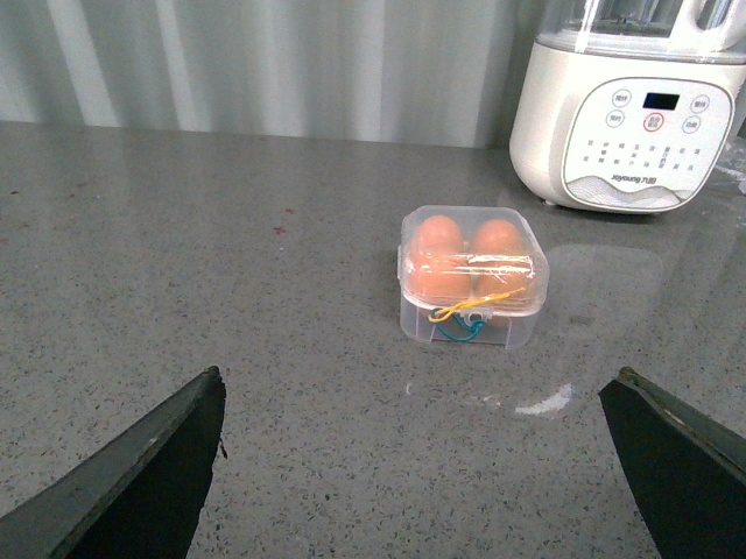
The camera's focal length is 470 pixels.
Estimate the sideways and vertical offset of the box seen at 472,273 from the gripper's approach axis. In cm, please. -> right: 5.7, then down: 7.5
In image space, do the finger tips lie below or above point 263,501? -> above
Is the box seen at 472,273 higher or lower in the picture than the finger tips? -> higher
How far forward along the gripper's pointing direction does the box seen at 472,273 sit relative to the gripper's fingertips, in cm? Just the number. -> 18.9
